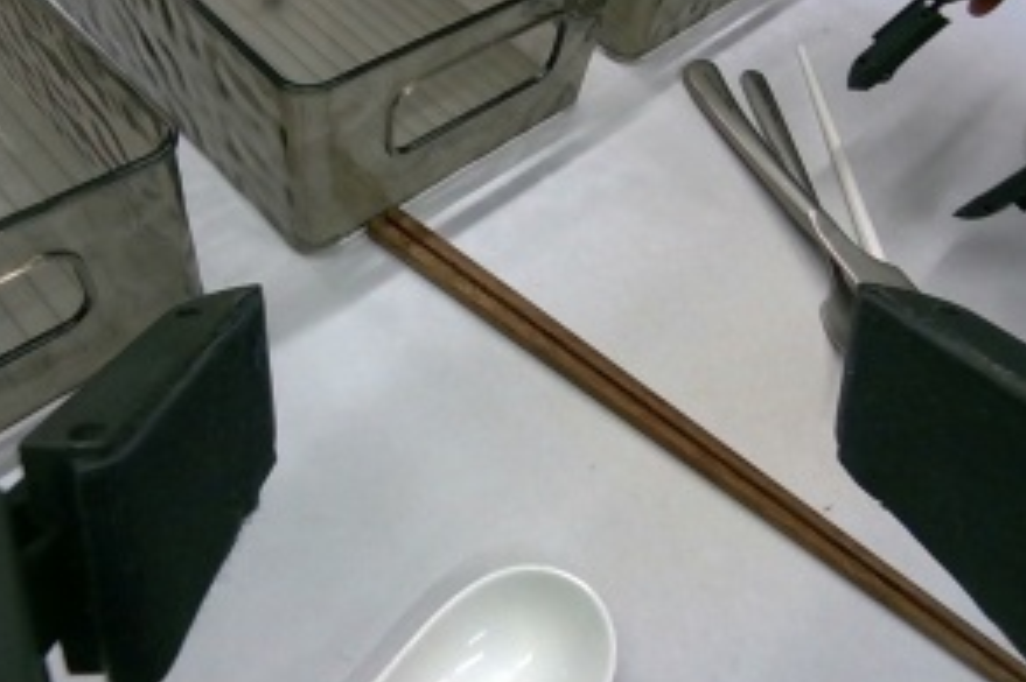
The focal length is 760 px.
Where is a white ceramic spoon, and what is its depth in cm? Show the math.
Location: (520, 634)
Endpoints: (418, 629), (614, 629)
Apparent size = 614 − 418 = 196 px
Real size ≈ 5.0 cm
Distance = focal length × real size / apparent size = 760 × 5.0 / 196 = 19.4 cm
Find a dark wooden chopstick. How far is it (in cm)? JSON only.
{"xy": [428, 253], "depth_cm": 27.3}
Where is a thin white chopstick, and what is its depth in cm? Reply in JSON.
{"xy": [870, 246], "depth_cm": 31.7}
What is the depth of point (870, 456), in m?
0.09
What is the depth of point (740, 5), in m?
0.41
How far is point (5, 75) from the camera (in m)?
0.29
